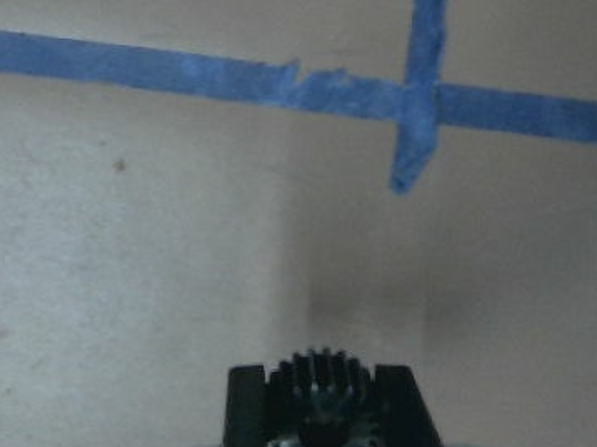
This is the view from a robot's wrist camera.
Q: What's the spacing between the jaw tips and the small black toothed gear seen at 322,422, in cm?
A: It measures 1.0 centimetres.
